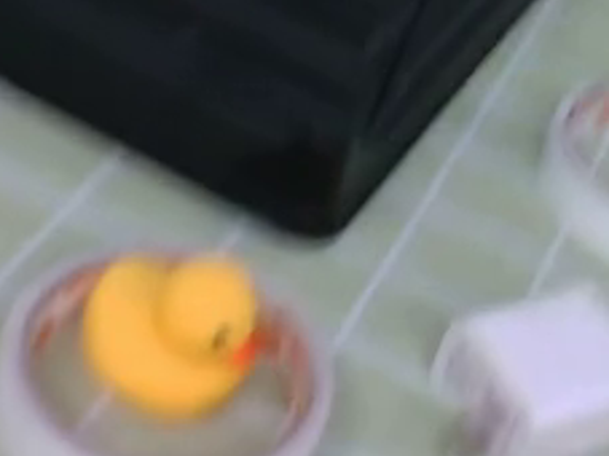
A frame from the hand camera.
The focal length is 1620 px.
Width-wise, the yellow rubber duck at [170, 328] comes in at 45 millimeters.
